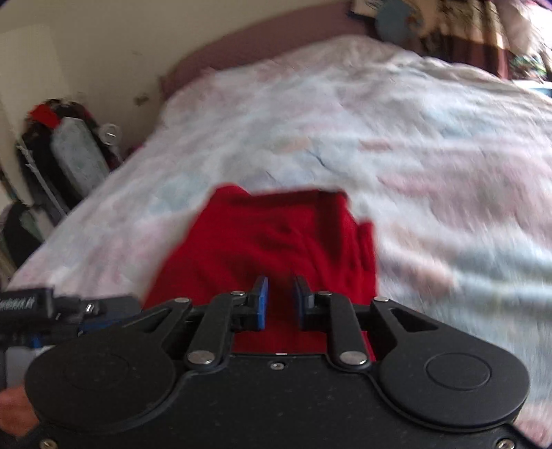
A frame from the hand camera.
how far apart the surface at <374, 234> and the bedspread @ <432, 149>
203 millimetres
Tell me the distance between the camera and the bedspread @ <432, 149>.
324 millimetres
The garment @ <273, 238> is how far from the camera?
220 millimetres
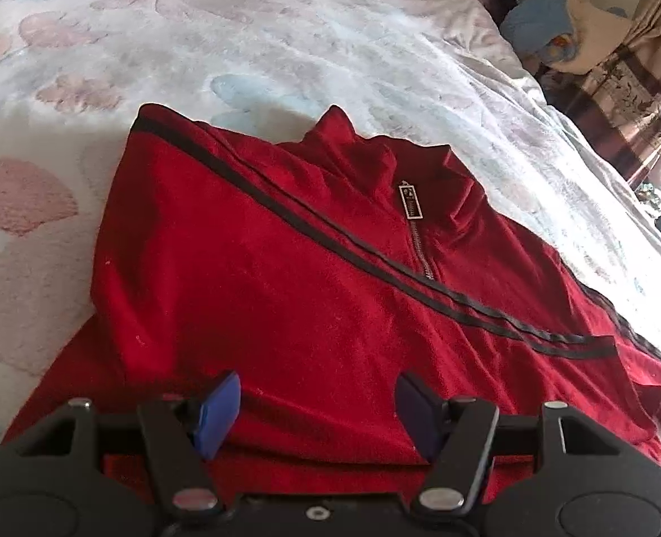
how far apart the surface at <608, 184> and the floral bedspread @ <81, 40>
1062 millimetres
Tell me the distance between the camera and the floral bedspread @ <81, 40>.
320 millimetres
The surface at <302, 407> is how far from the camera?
165 millimetres
